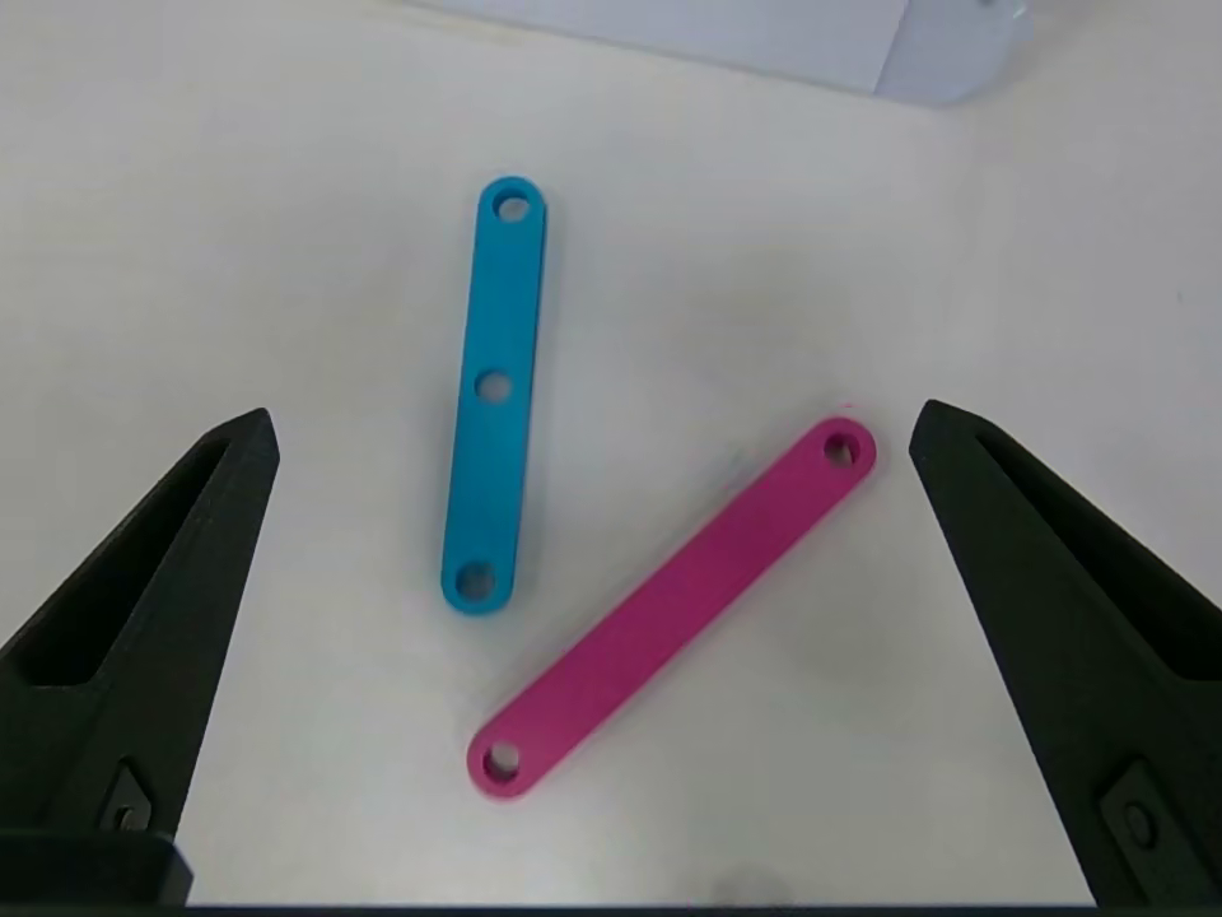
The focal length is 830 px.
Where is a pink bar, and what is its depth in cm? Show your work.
Position in the image: (560, 708)
Edge pixels: (476, 785), (866, 430)
Apparent span = √((866 − 476)² + (785 − 430)²) = 527 px
True span ≈ 12.7 cm
Distance = focal length × true span / apparent span = 830 × 12.7 / 527 = 20.0 cm
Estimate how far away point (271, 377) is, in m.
0.226
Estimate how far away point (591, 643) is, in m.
0.198
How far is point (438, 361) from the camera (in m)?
0.224
